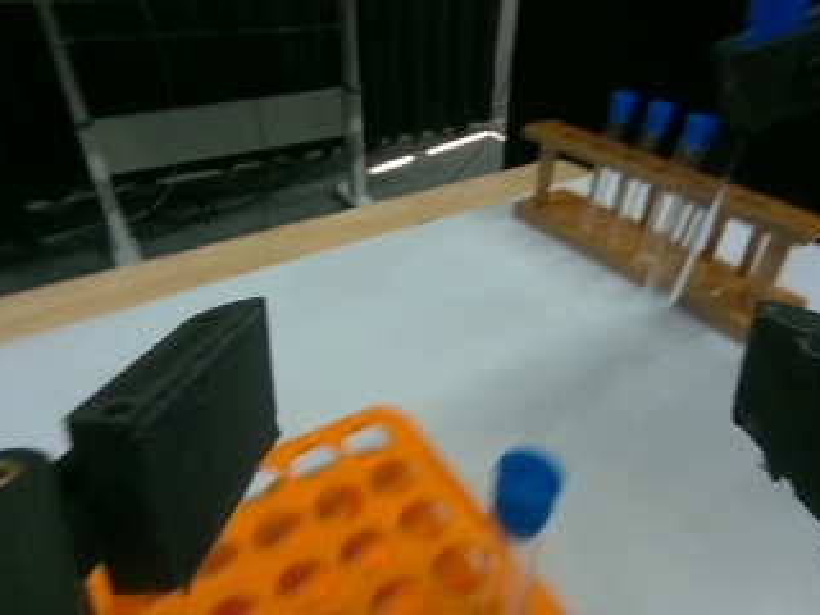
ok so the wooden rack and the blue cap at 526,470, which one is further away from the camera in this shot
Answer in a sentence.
Depth comparison of the wooden rack and the blue cap at 526,470: the farther is the wooden rack.
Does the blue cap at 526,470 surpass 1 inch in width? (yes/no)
No
